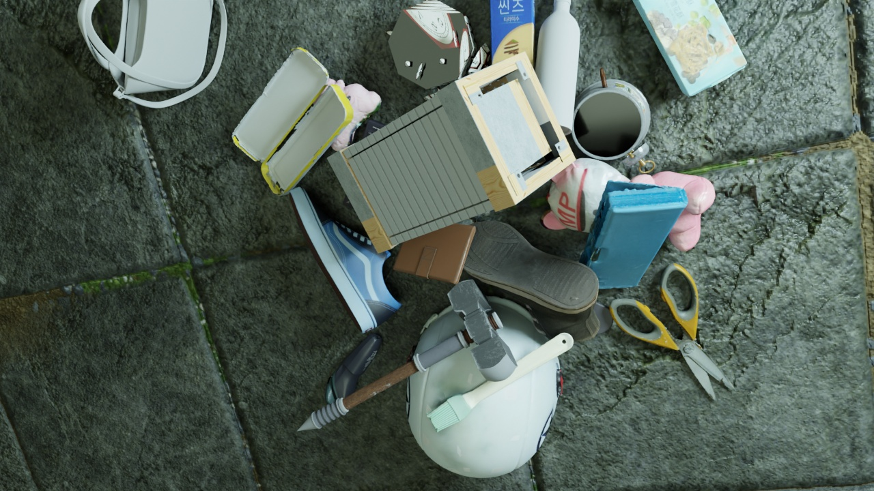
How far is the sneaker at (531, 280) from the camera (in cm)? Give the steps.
Edge pixels: (468, 252), (600, 323)
True size parallel to the image plane: about 21.1 cm
Apparent size = sqrt((600 - 468)^2 + (323 - 252)^2) = 150 px
Focal length: about 630 px
Distance = focal length * true size / apparent size = 630 * 21.1 / 150 = 88.6 cm
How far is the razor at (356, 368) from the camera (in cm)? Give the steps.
Edge pixels: (377, 332), (327, 403)
True size parallel to the image plane: about 14.1 cm
Apparent size = sqrt((377 - 327)^2 + (403 - 332)^2) = 87 px
Distance = focal length * true size / apparent size = 630 * 14.1 / 87 = 102.1 cm
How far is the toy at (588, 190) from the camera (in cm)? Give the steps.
Edge pixels: (552, 179), (712, 204)
True size parallel to the image plane: about 21.3 cm
Apparent size = sqrt((712 - 552)^2 + (204 - 179)^2) = 162 px
Distance = focal length * true size / apparent size = 630 * 21.3 / 162 = 82.8 cm
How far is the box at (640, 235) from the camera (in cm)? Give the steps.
Edge pixels: (649, 184), (612, 289)
True size parallel to the image plane: about 14.1 cm
Apparent size = sqrt((649 - 612)^2 + (289 - 184)^2) = 111 px
Distance = focal length * true size / apparent size = 630 * 14.1 / 111 = 80.0 cm
